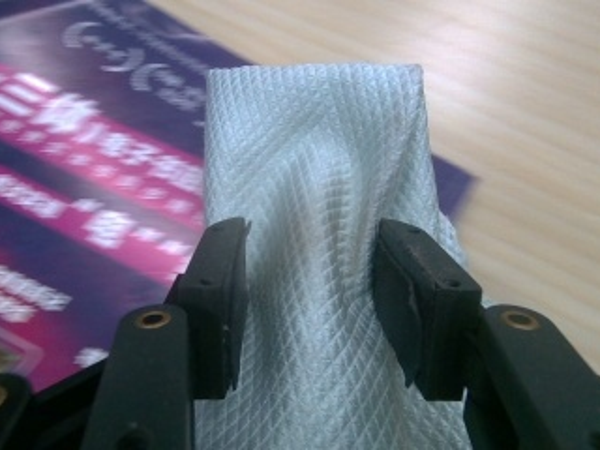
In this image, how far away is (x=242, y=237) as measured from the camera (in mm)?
87

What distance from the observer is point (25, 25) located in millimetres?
155

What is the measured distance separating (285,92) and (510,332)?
0.246 ft

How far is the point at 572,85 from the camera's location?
0.171 meters

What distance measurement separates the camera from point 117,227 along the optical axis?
11.9 centimetres

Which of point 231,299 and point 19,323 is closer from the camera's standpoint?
point 231,299

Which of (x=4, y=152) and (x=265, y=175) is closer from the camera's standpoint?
(x=265, y=175)

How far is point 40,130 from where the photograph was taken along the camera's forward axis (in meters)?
0.133

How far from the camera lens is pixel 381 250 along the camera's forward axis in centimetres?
8.8

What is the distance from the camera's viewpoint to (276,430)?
0.079m

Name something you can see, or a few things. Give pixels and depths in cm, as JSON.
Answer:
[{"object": "cloth", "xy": [312, 141], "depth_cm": 10.2}, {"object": "cover", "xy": [45, 169], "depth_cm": 12.7}]

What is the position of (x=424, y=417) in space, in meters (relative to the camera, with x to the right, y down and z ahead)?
(0.025, 0.039, 0.084)

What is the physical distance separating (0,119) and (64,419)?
0.402 feet

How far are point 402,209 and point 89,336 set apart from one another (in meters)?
0.088

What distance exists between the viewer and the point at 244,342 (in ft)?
0.292

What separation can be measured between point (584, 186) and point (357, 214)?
102 millimetres

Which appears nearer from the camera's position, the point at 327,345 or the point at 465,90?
the point at 327,345

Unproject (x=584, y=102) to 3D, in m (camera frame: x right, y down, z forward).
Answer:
(0.111, -0.048, 0.167)
